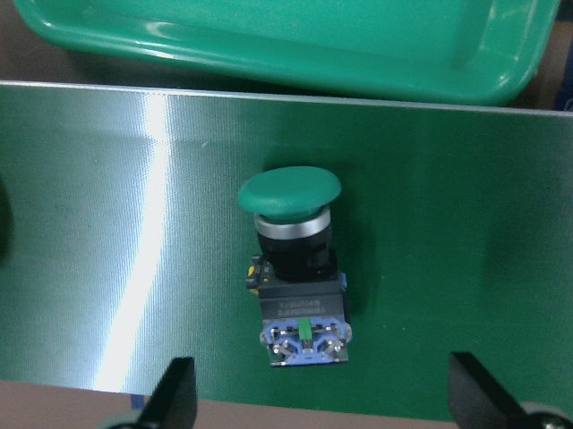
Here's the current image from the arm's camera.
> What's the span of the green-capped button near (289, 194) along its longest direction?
The true length of the green-capped button near (289, 194), not its pixel size, is 37 mm.
